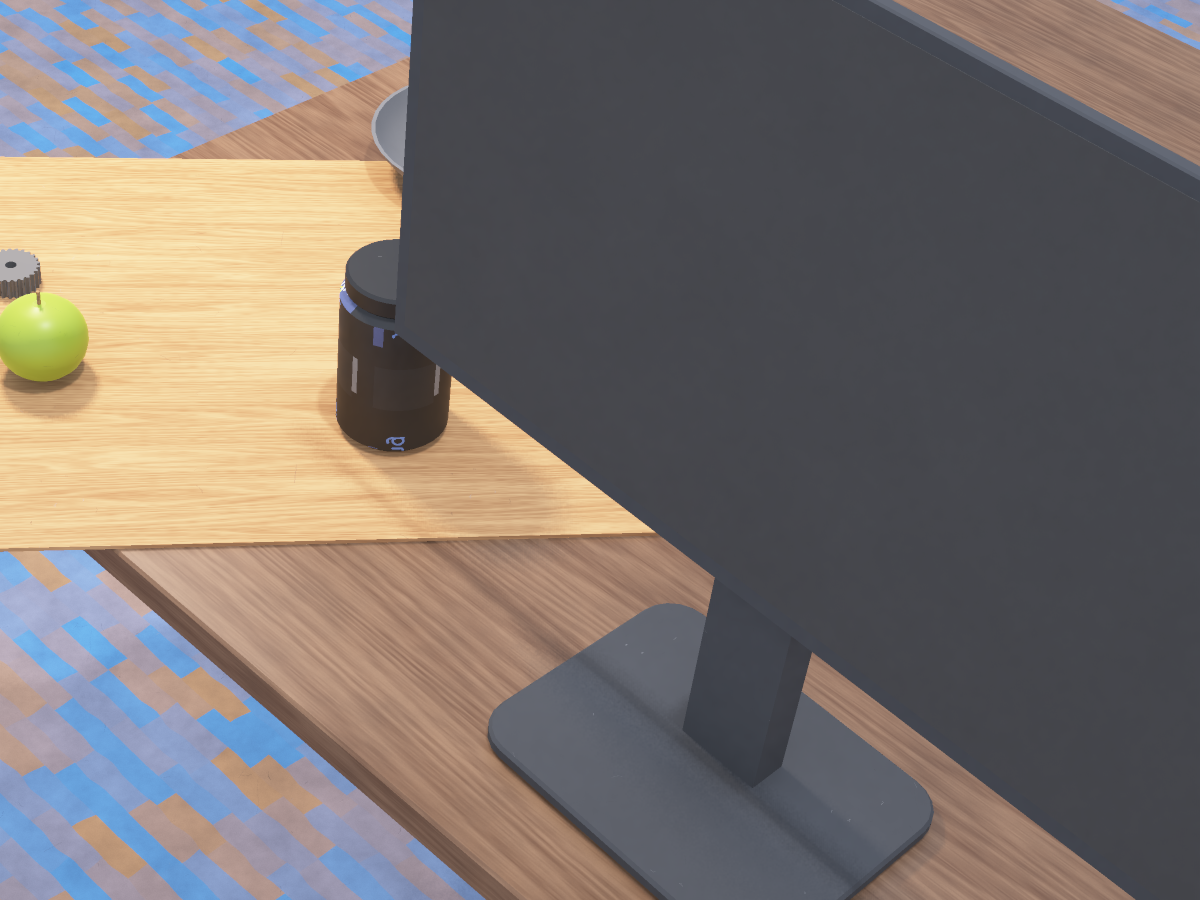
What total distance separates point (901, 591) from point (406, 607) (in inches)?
14.57

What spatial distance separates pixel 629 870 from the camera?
1070 millimetres

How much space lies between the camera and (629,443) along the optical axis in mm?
1049

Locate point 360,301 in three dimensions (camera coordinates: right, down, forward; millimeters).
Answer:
(-149, -92, 1230)

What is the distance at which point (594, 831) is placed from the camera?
42.57 inches

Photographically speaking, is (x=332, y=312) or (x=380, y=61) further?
(x=380, y=61)

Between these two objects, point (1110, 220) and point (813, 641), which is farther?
point (813, 641)

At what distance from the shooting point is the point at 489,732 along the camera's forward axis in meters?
1.127

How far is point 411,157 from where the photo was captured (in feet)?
3.561

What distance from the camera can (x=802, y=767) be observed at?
44.52 inches

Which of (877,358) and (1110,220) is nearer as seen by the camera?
(1110,220)

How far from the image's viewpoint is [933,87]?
0.805 meters

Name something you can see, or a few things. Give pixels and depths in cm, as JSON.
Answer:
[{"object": "jar", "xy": [381, 363], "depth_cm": 124.9}]

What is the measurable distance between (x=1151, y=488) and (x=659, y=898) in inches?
15.27

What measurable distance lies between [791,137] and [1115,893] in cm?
49.0

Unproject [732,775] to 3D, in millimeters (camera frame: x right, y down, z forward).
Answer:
(75, 184, 1121)

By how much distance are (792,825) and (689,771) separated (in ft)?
0.215

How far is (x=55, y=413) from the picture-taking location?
1296 millimetres
